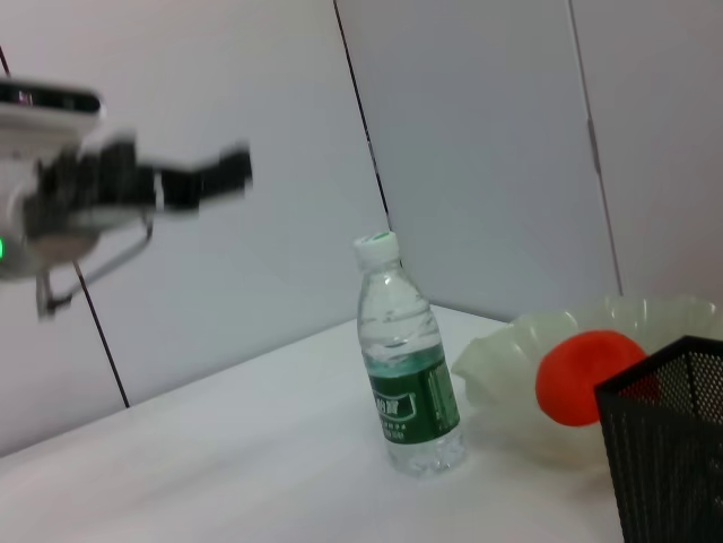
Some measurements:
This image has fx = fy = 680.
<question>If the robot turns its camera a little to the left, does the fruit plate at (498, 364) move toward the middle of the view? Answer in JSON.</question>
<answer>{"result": "no"}</answer>
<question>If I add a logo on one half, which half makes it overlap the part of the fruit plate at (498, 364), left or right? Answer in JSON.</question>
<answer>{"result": "right"}</answer>
